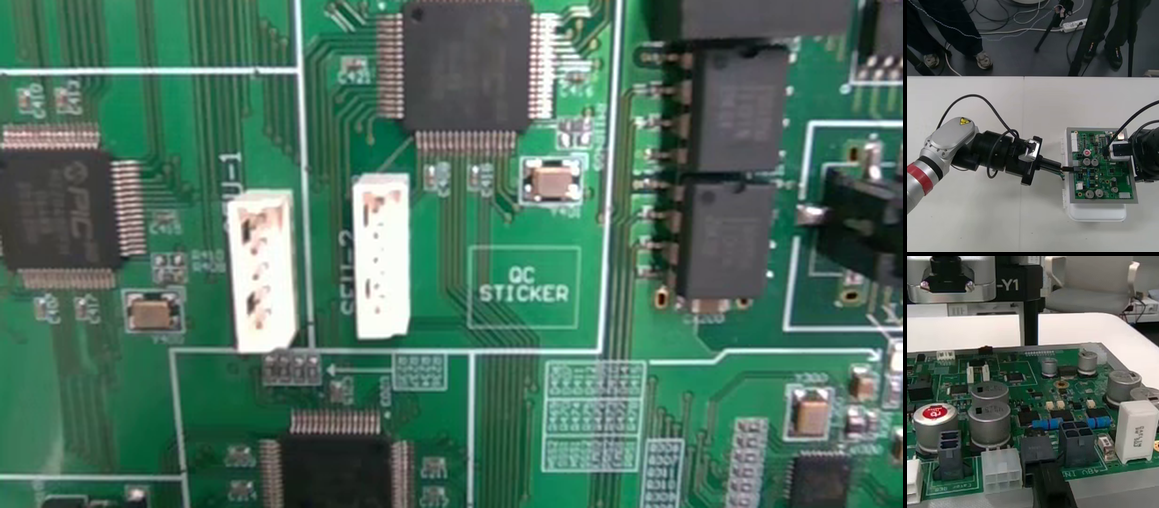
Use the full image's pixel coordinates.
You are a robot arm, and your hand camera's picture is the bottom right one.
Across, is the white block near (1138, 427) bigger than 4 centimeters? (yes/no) No
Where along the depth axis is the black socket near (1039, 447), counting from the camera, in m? 0.135 meters
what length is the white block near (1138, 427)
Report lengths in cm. 2.5 centimeters
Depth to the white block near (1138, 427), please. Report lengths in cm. 13.9 centimeters
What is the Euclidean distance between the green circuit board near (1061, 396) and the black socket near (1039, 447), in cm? 6.5 centimeters
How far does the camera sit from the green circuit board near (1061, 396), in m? 0.197 meters
